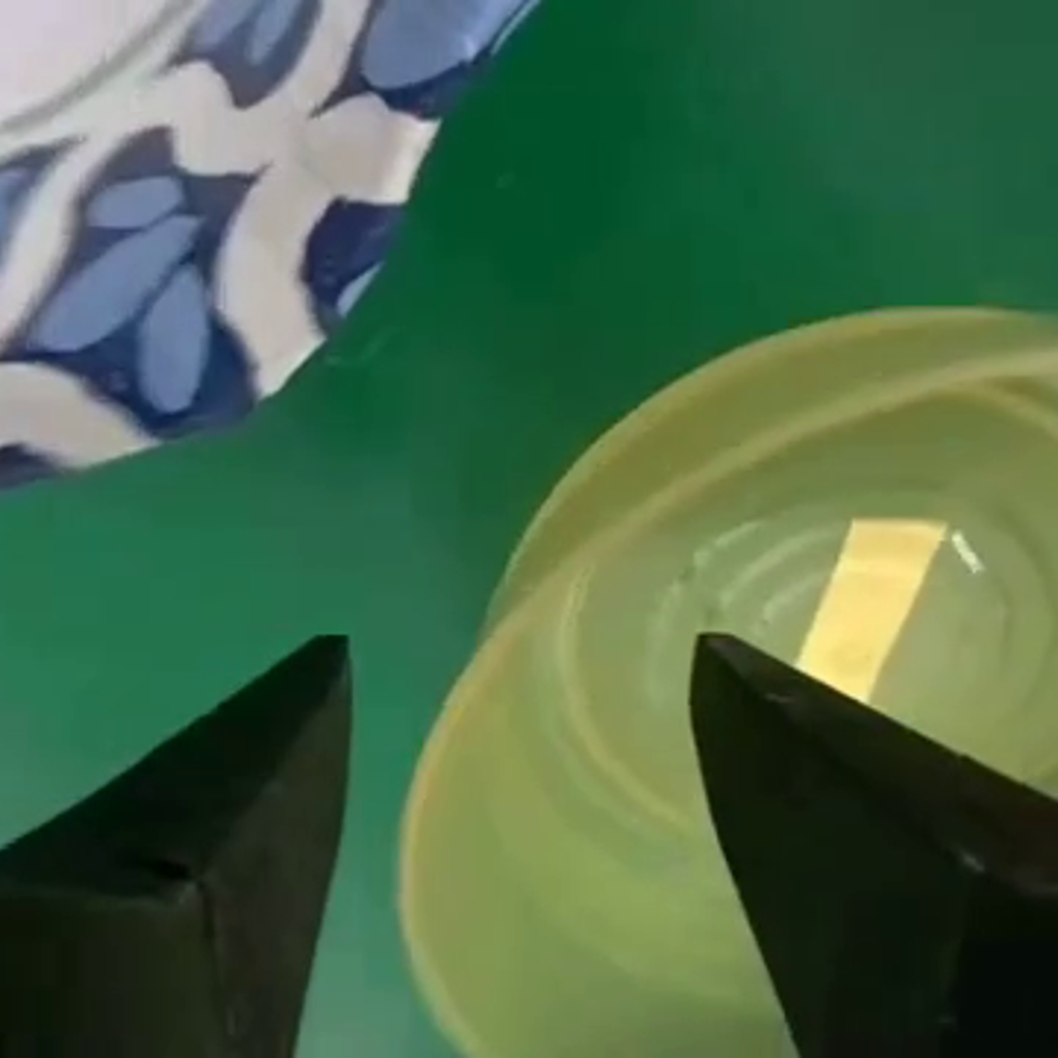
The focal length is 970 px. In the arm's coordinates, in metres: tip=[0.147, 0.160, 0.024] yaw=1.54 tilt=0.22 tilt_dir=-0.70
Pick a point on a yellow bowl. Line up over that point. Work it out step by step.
Yellow bowl: at (900, 621)
Going straight down, the gripper lands at: (553, 601)
Error right in the image ≈ 0.045 m
Error up in the image ≈ -0.004 m
Image right, in the arm's axes = (cos(yaw), sin(yaw)) = (cos(1.54), sin(1.54)) = (0.031, 1.000)
Image up, in the arm's axes = (-sin(yaw), cos(yaw)) = (-1.000, 0.031)
Move = error right × image right + error up × image up = 0.045 × (0.031, 1.000) + (-0.004) × (-1.000, 0.031) = (0.005, 0.045) m
Target = tip + move = (0.147, 0.160) + (0.005, 0.045) = (0.152, 0.205) m
Distance to move = √(0.005² + 0.045²) = 0.045 m
Lined up before moving (within 0.02 m)? 0.045 ≥ 0.02, so no
